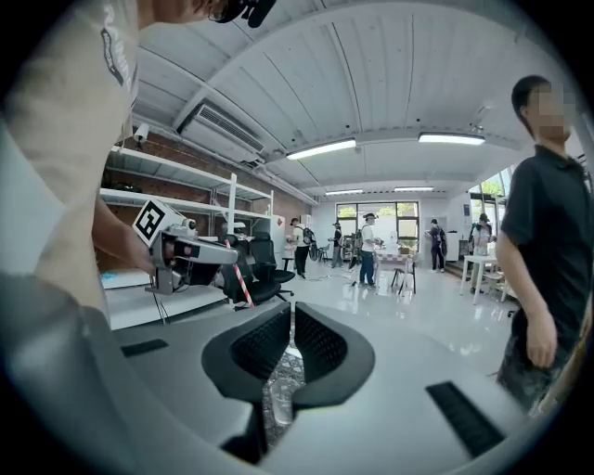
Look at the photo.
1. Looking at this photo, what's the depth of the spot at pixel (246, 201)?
Estimated at 10.0 feet.
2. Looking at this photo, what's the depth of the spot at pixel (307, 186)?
Estimated at 14.9 feet.
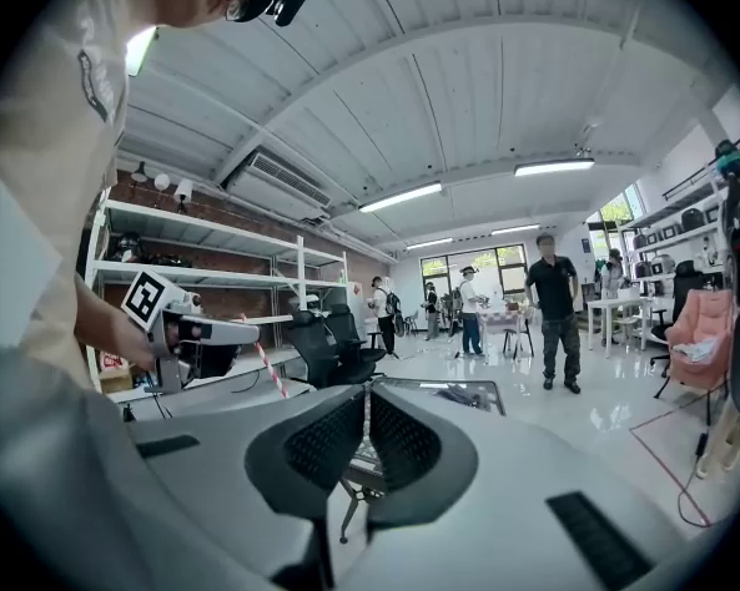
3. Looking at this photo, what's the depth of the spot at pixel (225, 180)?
Estimated at 6.0 feet.
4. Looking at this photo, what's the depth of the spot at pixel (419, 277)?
Estimated at 17.4 feet.
